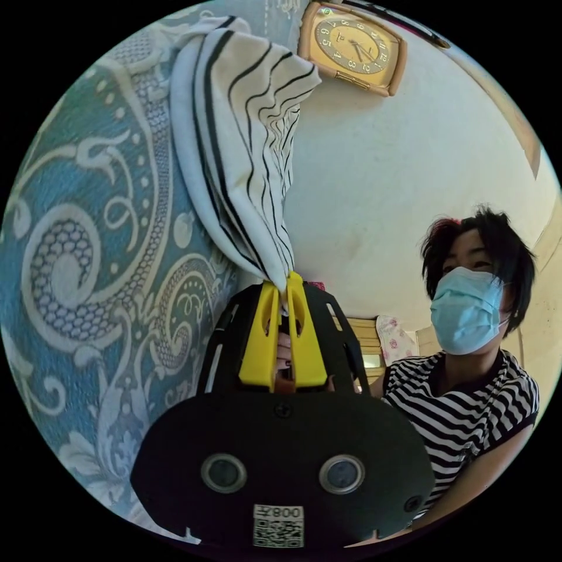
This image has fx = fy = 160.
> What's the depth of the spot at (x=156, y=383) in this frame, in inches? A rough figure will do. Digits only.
3
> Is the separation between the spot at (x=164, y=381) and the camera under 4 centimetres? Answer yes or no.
No.
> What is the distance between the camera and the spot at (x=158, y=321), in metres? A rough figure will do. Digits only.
0.09
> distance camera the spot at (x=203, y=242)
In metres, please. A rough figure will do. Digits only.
0.13
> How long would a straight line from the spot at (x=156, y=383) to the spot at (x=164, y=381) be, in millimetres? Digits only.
9
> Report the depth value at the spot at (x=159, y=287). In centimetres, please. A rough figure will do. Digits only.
9
